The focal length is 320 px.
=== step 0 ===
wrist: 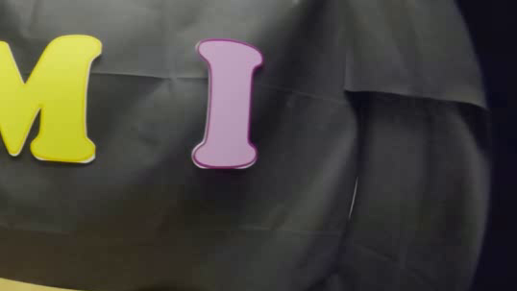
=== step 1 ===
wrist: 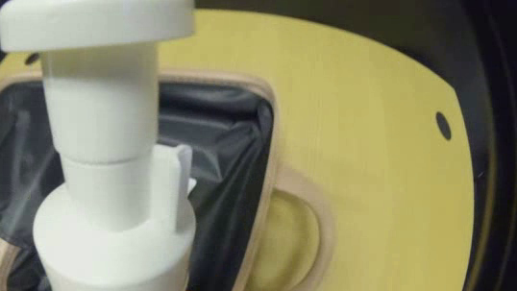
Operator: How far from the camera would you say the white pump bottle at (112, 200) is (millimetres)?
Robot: ~59 millimetres
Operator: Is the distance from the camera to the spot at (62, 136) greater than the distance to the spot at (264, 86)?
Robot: no
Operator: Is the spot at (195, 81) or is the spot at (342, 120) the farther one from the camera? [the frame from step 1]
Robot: the spot at (342, 120)
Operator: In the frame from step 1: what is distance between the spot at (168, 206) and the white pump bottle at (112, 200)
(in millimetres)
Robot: ~15 millimetres
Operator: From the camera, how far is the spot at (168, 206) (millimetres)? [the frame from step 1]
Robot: ~70 millimetres
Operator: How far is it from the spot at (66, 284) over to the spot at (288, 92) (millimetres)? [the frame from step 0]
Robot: ~812 millimetres
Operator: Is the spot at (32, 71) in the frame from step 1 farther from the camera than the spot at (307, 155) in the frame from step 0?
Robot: no
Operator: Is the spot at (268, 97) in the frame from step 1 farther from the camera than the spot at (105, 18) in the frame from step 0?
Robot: no
